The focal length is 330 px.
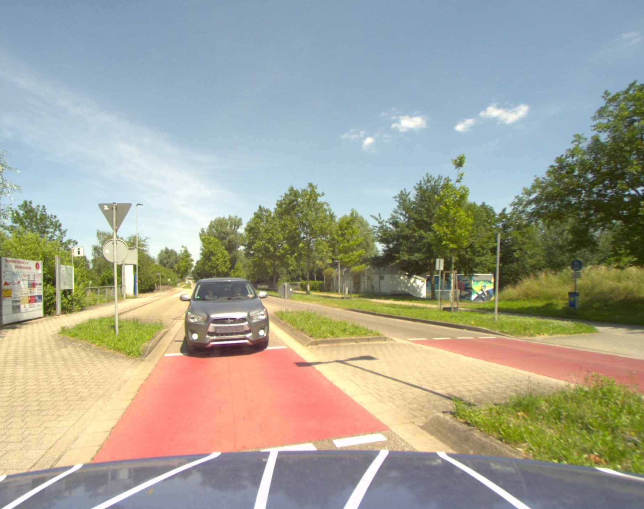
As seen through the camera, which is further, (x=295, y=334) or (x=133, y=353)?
(x=295, y=334)

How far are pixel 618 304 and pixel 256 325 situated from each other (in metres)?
20.9

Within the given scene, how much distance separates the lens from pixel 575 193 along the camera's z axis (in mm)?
15741

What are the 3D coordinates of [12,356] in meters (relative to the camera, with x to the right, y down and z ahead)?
(-6.51, 2.11, 5.79)

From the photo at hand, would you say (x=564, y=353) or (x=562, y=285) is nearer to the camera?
(x=564, y=353)

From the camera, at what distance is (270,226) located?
4558 cm

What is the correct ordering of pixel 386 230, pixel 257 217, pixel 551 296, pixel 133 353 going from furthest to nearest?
pixel 257 217
pixel 386 230
pixel 551 296
pixel 133 353

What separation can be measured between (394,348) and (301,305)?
12452mm

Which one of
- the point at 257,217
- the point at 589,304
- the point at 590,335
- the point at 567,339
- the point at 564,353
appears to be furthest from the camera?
the point at 257,217

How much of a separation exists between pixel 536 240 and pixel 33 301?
215ft

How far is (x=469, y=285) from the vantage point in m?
39.3

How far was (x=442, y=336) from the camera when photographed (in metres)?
10.2

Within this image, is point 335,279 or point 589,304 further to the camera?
point 335,279

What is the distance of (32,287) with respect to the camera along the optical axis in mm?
9969

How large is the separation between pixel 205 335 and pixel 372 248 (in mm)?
63065

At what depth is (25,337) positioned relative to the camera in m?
7.56

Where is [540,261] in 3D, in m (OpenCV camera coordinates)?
(32.89, 1.54, 56.16)

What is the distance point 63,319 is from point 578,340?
1753 cm

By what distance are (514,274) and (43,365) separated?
225ft

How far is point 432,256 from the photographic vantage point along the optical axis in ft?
96.5

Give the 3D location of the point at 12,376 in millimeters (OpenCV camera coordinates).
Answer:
(-5351, 2076, 4720)

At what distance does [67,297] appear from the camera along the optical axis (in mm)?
12666

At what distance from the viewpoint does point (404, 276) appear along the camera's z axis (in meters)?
36.8
